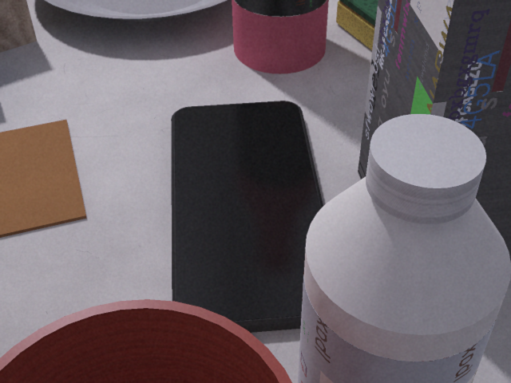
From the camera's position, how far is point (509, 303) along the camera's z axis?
0.31 m

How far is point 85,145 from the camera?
1.293ft

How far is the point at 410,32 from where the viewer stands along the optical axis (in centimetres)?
27.0

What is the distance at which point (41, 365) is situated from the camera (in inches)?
7.62

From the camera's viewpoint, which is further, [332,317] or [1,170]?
[1,170]

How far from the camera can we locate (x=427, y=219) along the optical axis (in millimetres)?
184

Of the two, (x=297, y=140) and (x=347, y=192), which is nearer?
(x=347, y=192)

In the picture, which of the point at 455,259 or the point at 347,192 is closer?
the point at 455,259

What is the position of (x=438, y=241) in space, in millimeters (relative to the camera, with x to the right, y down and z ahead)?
(49, 13, 188)

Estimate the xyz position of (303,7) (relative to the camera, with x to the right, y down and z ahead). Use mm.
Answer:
(28, -107, 413)

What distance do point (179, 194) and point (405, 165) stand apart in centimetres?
18.8

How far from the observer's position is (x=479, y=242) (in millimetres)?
195

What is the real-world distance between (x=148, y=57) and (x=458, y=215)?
31.1cm

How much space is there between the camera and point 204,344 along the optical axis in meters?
0.20

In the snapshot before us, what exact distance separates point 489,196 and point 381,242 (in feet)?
0.40

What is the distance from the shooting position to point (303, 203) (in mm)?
347

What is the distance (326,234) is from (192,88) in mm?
242
